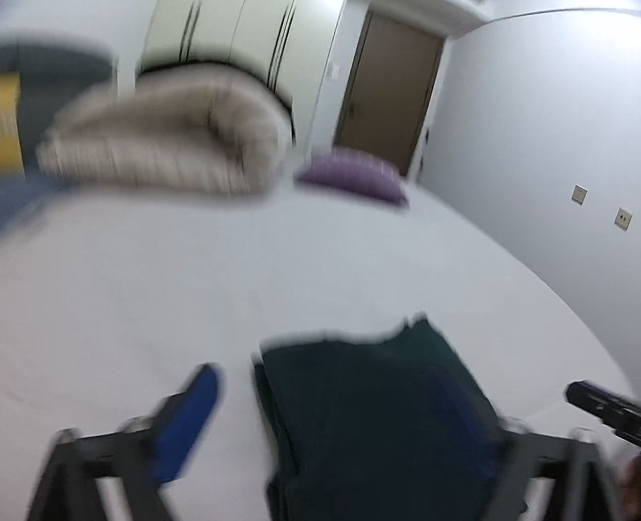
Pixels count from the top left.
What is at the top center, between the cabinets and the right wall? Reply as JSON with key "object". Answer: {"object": "door"}
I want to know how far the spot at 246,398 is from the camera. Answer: 26.0 centimetres
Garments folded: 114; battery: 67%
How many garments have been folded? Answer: 114 garments have been folded.
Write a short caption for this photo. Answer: A gripper's-eye view of a bedroom with folded fabric in front.
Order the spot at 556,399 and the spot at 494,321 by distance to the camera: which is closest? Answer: the spot at 556,399
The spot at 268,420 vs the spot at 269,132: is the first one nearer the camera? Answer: yes
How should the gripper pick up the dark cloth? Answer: Grip the folded layers together at an edge and lift slowly so it stays folded.
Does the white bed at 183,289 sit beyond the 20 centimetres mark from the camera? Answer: yes
